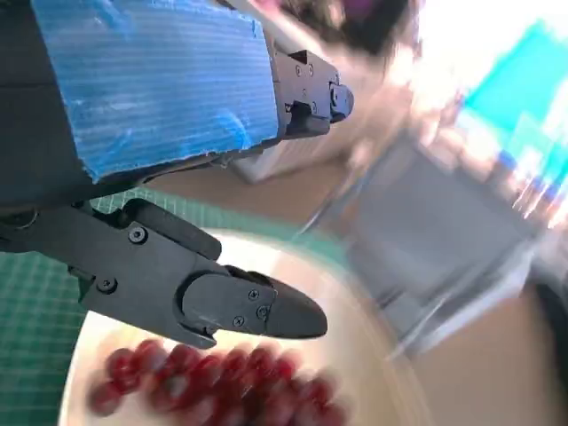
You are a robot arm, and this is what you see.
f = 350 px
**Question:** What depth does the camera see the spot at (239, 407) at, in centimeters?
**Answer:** 21.0 centimeters.

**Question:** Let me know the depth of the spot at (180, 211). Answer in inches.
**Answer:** 14.7 inches.

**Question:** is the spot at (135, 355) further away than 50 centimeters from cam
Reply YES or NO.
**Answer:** NO.

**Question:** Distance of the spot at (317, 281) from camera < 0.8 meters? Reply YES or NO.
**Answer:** YES.

